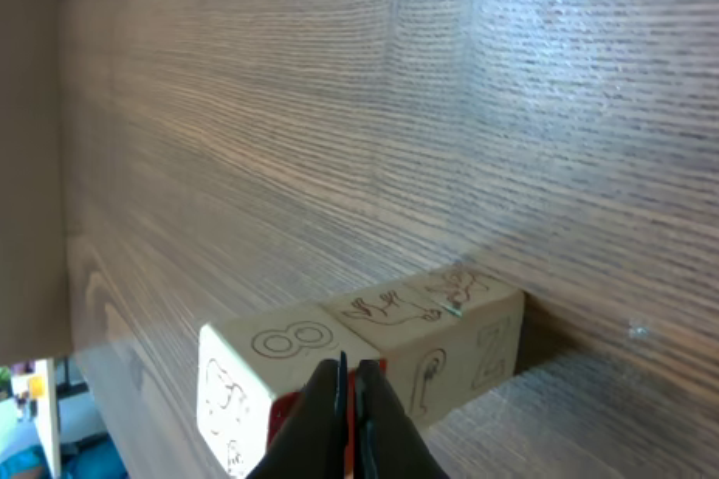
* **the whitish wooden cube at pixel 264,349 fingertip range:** 0.021 metres.
